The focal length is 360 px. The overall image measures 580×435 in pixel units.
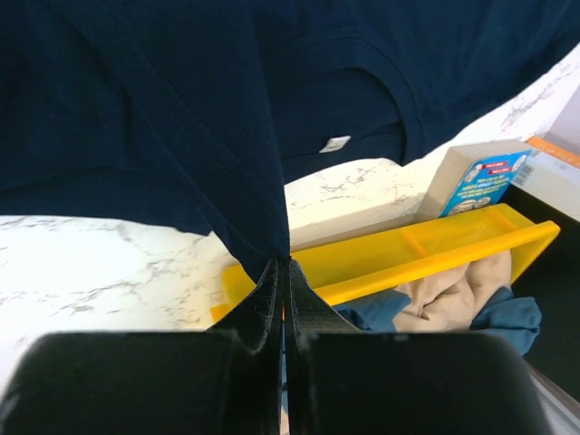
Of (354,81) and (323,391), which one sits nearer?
(323,391)

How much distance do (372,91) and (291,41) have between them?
0.08 meters

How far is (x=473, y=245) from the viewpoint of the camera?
32.3cm

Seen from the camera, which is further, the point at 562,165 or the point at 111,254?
the point at 562,165

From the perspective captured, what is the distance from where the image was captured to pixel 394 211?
14.48 inches

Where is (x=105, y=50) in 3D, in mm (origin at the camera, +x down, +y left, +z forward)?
(-77, 83, 160)

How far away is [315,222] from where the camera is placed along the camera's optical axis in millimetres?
308

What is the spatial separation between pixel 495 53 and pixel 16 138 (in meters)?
0.33

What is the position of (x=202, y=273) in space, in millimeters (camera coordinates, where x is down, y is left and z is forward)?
(43, 67, 275)

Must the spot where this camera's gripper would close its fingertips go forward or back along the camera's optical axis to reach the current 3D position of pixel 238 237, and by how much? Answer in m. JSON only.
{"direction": "forward", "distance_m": 0.028}

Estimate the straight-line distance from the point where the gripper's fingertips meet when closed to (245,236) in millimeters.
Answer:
33

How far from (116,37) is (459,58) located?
23.6 cm

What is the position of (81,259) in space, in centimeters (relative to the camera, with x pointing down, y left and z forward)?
(2.5, 12.5, 21.2)

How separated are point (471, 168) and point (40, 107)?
34.0 cm

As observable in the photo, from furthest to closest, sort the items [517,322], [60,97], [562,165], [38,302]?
1. [562,165]
2. [517,322]
3. [38,302]
4. [60,97]

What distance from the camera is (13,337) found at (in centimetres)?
22.2

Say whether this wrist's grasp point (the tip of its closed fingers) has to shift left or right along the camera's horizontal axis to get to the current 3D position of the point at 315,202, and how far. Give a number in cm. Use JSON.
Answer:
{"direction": "right", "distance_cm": 2.4}

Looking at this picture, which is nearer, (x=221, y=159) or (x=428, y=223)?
(x=221, y=159)

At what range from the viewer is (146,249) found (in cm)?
23.2

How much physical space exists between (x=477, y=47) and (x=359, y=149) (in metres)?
0.12

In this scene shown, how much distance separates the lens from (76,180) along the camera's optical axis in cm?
18.3

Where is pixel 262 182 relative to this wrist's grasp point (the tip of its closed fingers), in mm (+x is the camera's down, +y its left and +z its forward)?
(-38, 11, 25)

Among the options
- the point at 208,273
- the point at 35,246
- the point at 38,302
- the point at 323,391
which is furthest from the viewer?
the point at 208,273

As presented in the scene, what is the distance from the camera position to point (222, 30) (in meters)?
0.17

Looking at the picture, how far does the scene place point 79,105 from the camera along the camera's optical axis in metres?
0.17

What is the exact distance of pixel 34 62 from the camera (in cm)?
15.1

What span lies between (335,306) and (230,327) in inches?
7.80
